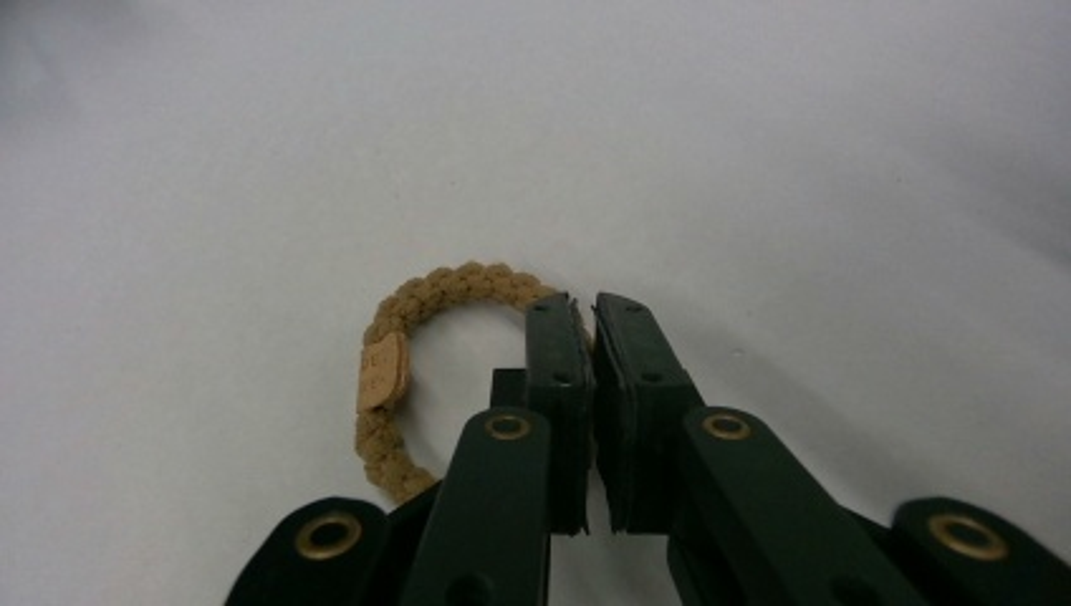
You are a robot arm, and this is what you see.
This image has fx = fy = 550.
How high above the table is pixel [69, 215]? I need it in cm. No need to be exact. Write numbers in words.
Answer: Zero centimetres.
